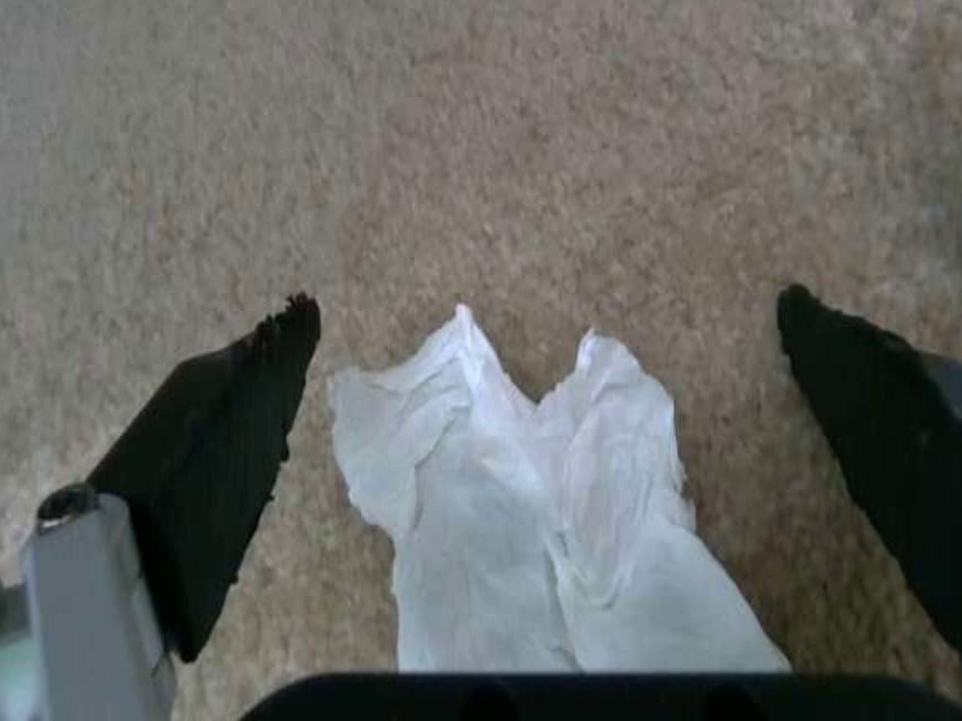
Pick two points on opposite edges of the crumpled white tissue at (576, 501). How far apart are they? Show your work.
Real size ~ 6.7 cm
Opposite edges: (395, 556), (684, 469)
Size in the image = sqrt((684 - 395)**2 + (556 - 469)**2) = 302 px
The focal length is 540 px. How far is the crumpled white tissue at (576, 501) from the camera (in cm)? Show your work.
Depth = focal length * real size / size in the image = 540 * 6.7 / 302 = 12.0 cm
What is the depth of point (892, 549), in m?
0.089
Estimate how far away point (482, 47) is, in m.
0.160
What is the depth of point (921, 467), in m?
0.082
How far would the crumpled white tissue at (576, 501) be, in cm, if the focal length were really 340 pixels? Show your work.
Depth = focal length * real size / size in the image = 340 * 6.7 / 302 = 7.5 cm
